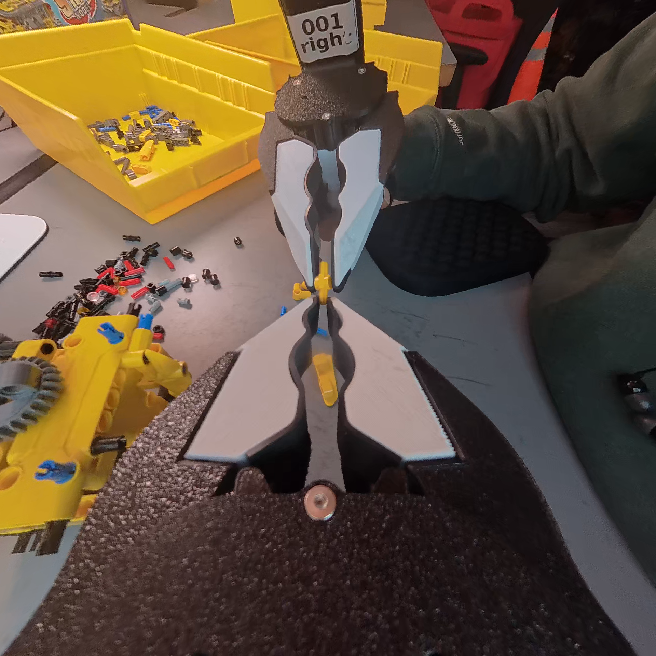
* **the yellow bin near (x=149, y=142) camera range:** 14.8 inches
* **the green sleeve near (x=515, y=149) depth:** 11.0 inches
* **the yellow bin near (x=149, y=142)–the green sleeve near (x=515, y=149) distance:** 17.7 inches
